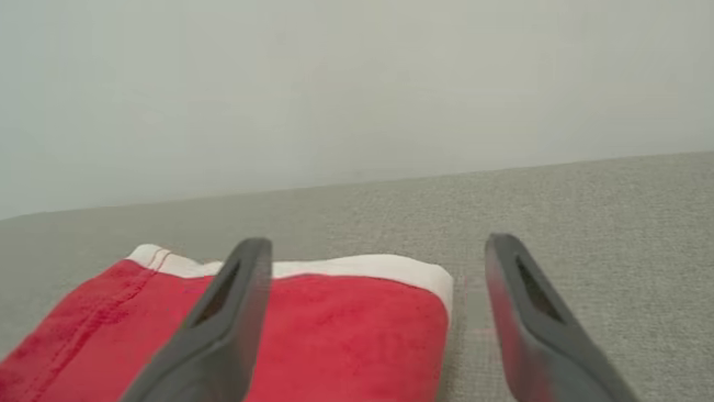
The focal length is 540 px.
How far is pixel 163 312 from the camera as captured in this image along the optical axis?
9.04 inches

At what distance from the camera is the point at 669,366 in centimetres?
19.2

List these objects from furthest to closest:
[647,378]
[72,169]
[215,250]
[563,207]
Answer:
1. [72,169]
2. [215,250]
3. [563,207]
4. [647,378]

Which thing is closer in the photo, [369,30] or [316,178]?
[369,30]

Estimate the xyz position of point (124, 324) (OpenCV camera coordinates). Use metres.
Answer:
(-0.092, 0.049, 0.222)

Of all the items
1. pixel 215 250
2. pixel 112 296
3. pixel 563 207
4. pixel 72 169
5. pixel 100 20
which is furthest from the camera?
pixel 72 169

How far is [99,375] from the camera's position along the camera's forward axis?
0.202 meters

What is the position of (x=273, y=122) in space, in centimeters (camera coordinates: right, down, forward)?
(-8.6, -8.1, 56.8)

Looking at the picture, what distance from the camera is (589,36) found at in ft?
1.429

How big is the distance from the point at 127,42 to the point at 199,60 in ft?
0.264

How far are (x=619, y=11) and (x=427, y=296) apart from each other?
343 mm

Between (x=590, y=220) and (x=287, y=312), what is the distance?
17.3cm

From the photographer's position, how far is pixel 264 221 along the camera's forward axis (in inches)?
14.86

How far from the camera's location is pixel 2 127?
690 mm

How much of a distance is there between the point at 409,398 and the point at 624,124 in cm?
38.9

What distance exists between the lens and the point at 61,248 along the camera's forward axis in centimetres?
42.6

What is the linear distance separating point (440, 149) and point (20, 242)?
0.378 m

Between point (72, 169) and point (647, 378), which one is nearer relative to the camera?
point (647, 378)

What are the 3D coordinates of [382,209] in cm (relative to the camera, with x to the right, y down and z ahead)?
(1.7, 0.5, 35.5)

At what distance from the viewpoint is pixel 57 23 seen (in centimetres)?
58.2

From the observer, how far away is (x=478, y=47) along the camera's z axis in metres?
0.467

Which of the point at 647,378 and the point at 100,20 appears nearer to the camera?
the point at 647,378
